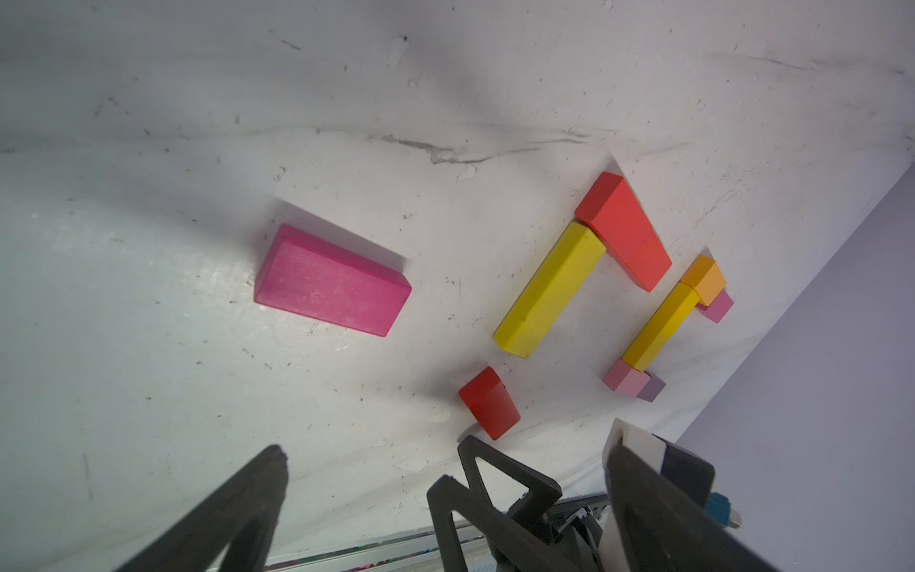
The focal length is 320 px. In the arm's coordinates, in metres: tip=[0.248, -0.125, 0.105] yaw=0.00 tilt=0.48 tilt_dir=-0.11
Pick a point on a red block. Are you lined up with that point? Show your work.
Red block: pixel (611, 211)
Going straight down, the gripper lands at: (377, 321)
Offset right in the picture ≈ 0.147 m
Offset up in the picture ≈ 0.029 m
Picture right, in the arm's axes = (cos(yaw), sin(yaw)) = (cos(0.00), sin(0.00)) = (1.000, 0.000)
Picture up, in the arm's axes = (-sin(yaw), cos(yaw)) = (0.000, 1.000)
Move = offset right × picture right + offset up × picture up = 0.147 × (1.000, 0.000) + 0.029 × (0.000, 1.000) = (0.147, 0.029) m
Goal = tip + move = (0.248, -0.125) + (0.147, 0.029) = (0.395, -0.096) m
Distance to move = √(0.147² + 0.029²) = 0.150 m
Lined up (within 0.02 m)? 0.150 ≥ 0.02, so no
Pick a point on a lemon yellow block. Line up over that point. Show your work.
Lemon yellow block: pixel (554, 284)
Going straight down, the gripper lands at: (377, 321)
Offset right in the picture ≈ 0.112 m
Offset up in the picture ≈ -0.011 m (measured in the arm's xy plane; from this camera angle, the point appears above the landing spot)
Picture right, in the arm's axes = (cos(yaw), sin(yaw)) = (cos(0.00), sin(0.00)) = (1.000, 0.000)
Picture up, in the arm's axes = (-sin(yaw), cos(yaw)) = (0.000, 1.000)
Move = offset right × picture right + offset up × picture up = 0.112 × (1.000, 0.000) + (-0.011) × (0.000, 1.000) = (0.112, -0.011) m
Goal = tip + move = (0.248, -0.125) + (0.112, -0.011) = (0.360, -0.136) m
Distance to move = √(0.112² + (-0.011)²) = 0.113 m
Lined up before the move (within 0.02 m)? 0.113 ≥ 0.02, so no
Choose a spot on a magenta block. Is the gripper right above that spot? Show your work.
Magenta block: pixel (316, 280)
Going straight down, the gripper lands at: (377, 321)
Offset right in the picture ≈ -0.023 m
Offset up in the picture ≈ 0.027 m
Picture right, in the arm's axes = (cos(yaw), sin(yaw)) = (cos(0.00), sin(0.00)) = (1.000, 0.000)
Picture up, in the arm's axes = (-sin(yaw), cos(yaw)) = (0.000, 1.000)
Move = offset right × picture right + offset up × picture up = -0.023 × (1.000, 0.000) + 0.027 × (0.000, 1.000) = (-0.023, 0.027) m
Goal = tip + move = (0.248, -0.125) + (-0.023, 0.027) = (0.225, -0.098) m
Distance to move = √((-0.023)² + 0.027²) = 0.035 m
Lined up (within 0.02 m)? 0.035 ≥ 0.02, so no
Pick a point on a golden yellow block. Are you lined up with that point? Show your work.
Golden yellow block: pixel (703, 277)
Going straight down, the gripper lands at: (377, 321)
Offset right in the picture ≈ 0.306 m
Offset up in the picture ≈ -0.056 m (measured in the arm's xy plane; from this camera angle, the point appears above the landing spot)
Picture right, in the arm's axes = (cos(yaw), sin(yaw)) = (cos(0.00), sin(0.00)) = (1.000, 0.000)
Picture up, in the arm's axes = (-sin(yaw), cos(yaw)) = (0.000, 1.000)
Move = offset right × picture right + offset up × picture up = 0.306 × (1.000, 0.000) + (-0.056) × (0.000, 1.000) = (0.306, -0.056) m
Goal = tip + move = (0.248, -0.125) + (0.306, -0.056) = (0.554, -0.181) m
Distance to move = √(0.306² + (-0.056)²) = 0.311 m
Lined up (within 0.02 m)? 0.311 ≥ 0.02, so no
